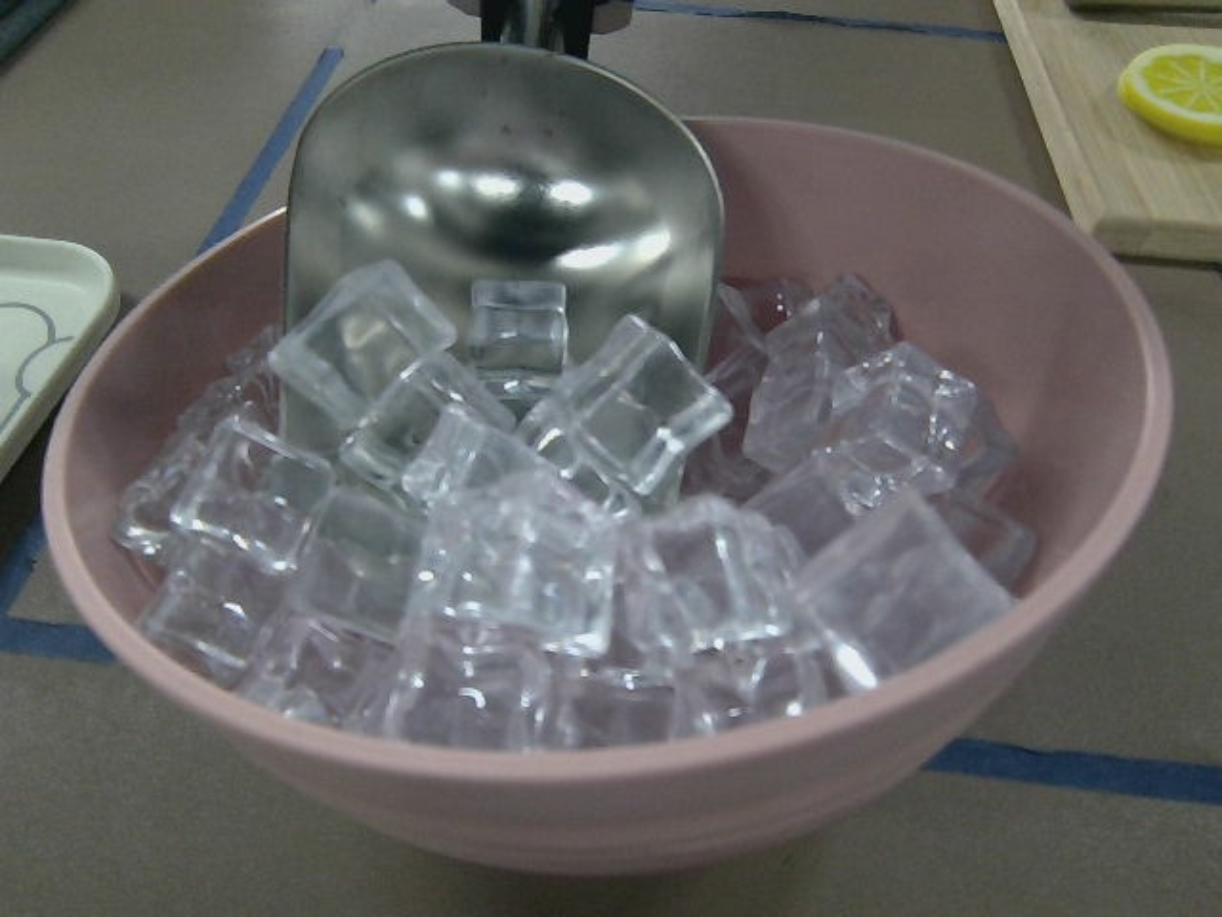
How much does the ice seen at (375,323) measure along its longest side? 33 mm
check: width of the ice seen at (375,323) < 10 mm? no
What distance separates the ice seen at (375,323) from the bowl seen at (990,277)? 140 mm
distance camera the ice seen at (375,323) 183 mm
